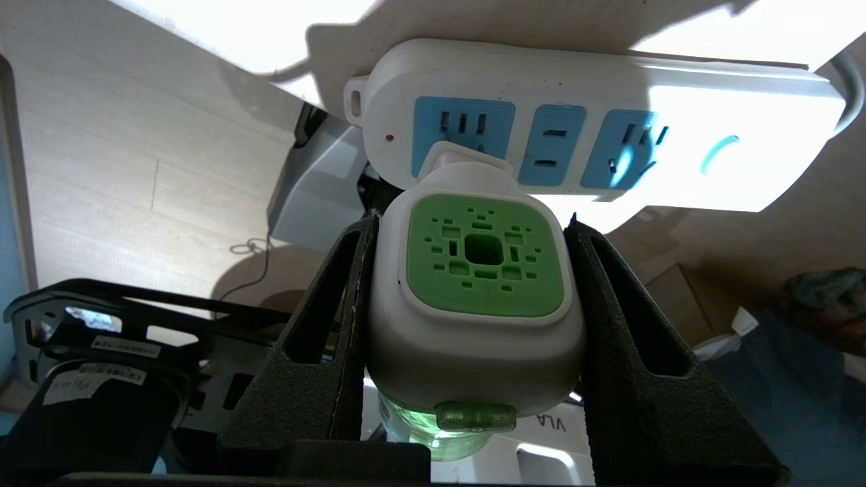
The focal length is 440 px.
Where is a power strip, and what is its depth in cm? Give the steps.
Location: (701, 134)
Edge pixels: (344, 108), (822, 146)
Span in the image = sqrt((822 - 344)^2 + (146 - 108)^2) = 480 px
Real span ≈ 20.6 cm
Distance from the camera = focal length * real span / span in the image = 440 * 20.6 / 480 = 18.9 cm
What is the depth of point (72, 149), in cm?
110.4
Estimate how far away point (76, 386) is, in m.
0.301
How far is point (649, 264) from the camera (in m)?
1.279
